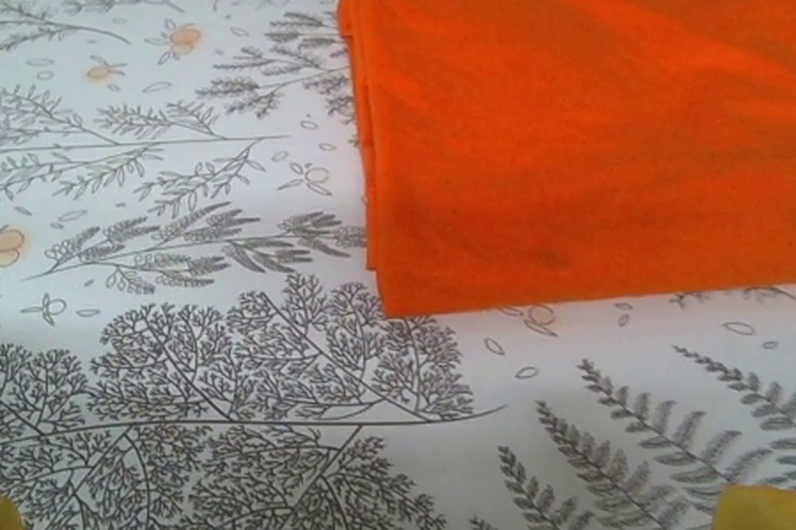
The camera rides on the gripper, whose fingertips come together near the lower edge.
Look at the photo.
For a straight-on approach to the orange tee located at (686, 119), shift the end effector 5 inches right and 1 inch up.
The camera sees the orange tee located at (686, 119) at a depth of 10 inches.
